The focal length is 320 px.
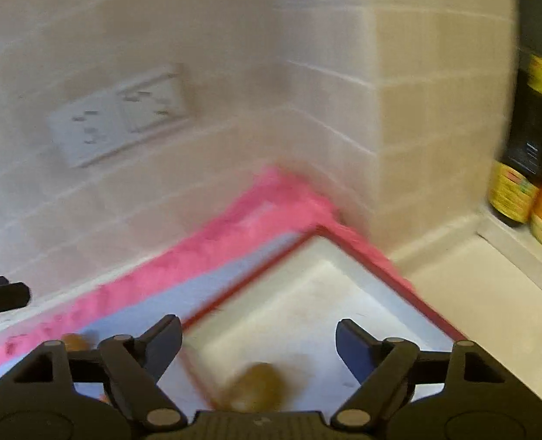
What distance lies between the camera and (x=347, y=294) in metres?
0.379

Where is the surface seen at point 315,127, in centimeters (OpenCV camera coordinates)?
(5.9, -12.4, 41.9)

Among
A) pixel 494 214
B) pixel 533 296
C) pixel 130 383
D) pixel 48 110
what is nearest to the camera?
pixel 130 383

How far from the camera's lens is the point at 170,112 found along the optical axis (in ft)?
1.301

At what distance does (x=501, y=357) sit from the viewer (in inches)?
12.13

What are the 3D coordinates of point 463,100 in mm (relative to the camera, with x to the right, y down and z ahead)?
(227, -145, 317)

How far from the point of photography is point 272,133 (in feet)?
1.569

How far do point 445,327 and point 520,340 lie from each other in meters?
0.188

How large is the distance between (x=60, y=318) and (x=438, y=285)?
0.603m

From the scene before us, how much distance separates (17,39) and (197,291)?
0.429 m

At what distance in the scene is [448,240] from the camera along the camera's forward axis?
44.3 centimetres

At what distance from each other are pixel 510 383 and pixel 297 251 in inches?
13.14

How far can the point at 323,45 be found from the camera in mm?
315

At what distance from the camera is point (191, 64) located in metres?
0.376

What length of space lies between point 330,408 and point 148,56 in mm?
454

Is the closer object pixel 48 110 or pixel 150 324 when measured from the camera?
pixel 48 110

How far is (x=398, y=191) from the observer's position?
0.356 meters

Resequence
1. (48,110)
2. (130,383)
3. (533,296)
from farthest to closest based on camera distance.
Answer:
(533,296) → (48,110) → (130,383)

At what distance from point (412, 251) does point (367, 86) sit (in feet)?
0.801

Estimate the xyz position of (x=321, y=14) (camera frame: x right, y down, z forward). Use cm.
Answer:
(5.3, -21.6, 28.7)

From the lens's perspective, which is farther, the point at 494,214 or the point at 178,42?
the point at 494,214

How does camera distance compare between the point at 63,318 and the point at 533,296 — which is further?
the point at 63,318

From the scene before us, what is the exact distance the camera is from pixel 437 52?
27.0cm
